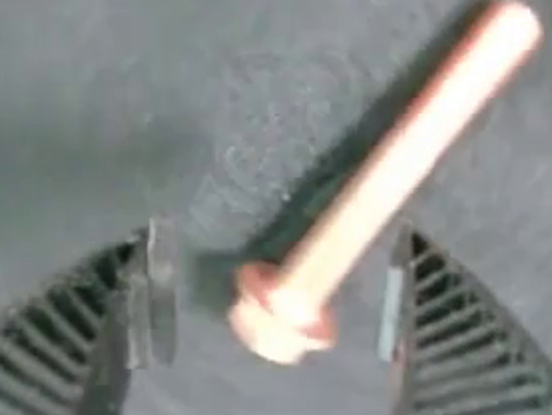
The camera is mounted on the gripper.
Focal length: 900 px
Input: What's the front-to-back distance from the spot at (519,350) to the spot at (248,304), relative to the camera? Give it in inches.
Output: The gap is 2.2 inches.
Input: The copper bolt at (405,168) — depth? Give it in inches.
Output: The copper bolt at (405,168) sits about 5.9 inches away.
Input: the depth at the spot at (138,30)? Give it in inches.
Output: Roughly 5.8 inches.
